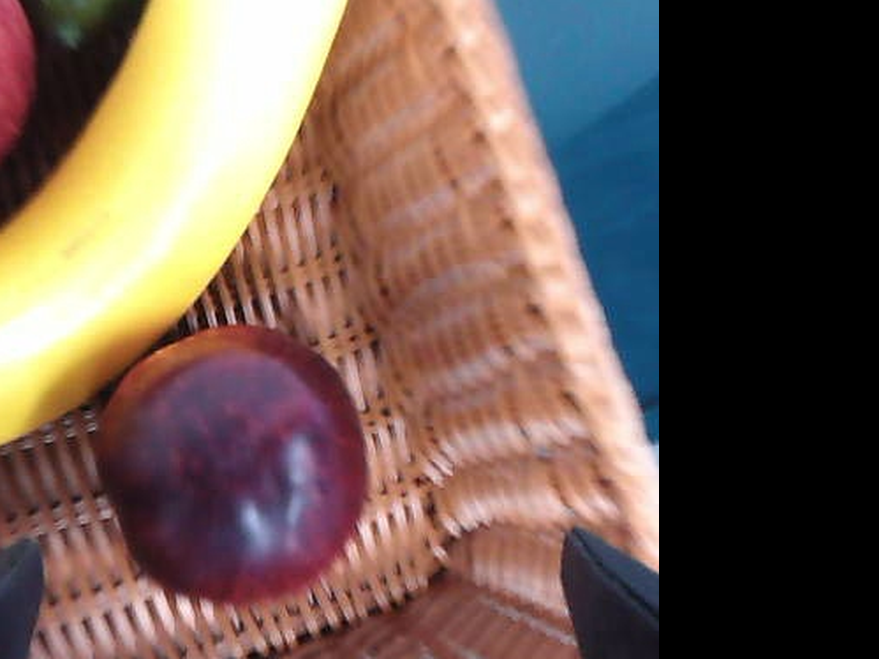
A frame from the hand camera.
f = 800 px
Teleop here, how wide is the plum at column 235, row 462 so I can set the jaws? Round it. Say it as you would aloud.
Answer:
five centimetres
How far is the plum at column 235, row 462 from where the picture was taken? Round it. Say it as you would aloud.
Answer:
fifteen centimetres
